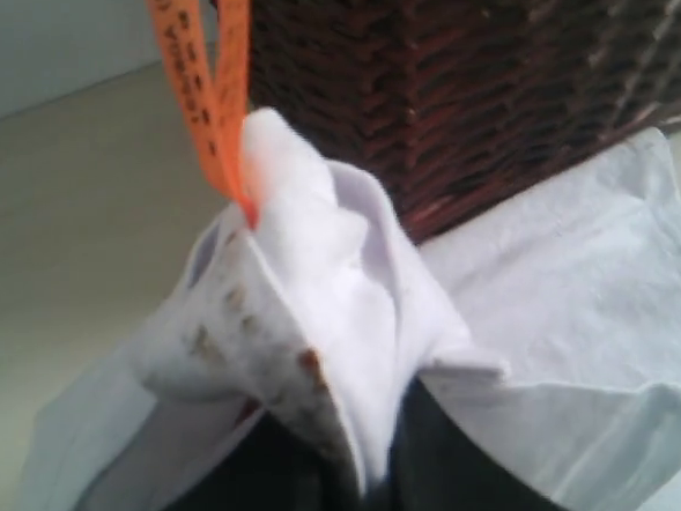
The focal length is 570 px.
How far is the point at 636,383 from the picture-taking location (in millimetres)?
288

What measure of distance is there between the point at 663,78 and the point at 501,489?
1.074 ft

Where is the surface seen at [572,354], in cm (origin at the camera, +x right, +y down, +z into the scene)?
(12.1, 5.1, 29.8)

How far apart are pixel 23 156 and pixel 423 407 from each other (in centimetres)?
43.2

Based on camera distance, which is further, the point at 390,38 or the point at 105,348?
the point at 105,348

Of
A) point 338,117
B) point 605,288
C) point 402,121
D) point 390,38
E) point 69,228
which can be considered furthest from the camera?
point 69,228

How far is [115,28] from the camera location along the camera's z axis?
0.442 metres

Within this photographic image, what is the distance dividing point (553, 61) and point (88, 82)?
0.371 m

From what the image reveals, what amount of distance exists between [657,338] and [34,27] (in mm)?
456

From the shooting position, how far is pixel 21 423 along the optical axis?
0.313 m

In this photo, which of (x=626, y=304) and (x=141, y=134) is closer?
(x=626, y=304)

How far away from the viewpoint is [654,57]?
29.6 centimetres

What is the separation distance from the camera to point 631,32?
267mm

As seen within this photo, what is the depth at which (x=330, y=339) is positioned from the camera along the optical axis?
86 mm

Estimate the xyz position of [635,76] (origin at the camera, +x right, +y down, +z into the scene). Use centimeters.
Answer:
(15.7, -9.5, 30.2)

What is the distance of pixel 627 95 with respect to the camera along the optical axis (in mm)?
315

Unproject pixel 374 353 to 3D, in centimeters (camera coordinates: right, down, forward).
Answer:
(0.5, 1.6, 9.1)

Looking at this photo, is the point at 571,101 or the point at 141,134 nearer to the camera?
the point at 571,101

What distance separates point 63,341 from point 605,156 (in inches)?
13.61

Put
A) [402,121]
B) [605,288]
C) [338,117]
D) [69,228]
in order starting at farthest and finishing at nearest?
[69,228], [605,288], [338,117], [402,121]

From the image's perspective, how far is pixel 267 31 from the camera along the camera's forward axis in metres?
0.309

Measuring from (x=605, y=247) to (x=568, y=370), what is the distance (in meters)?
0.083

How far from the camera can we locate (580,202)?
34.4 cm
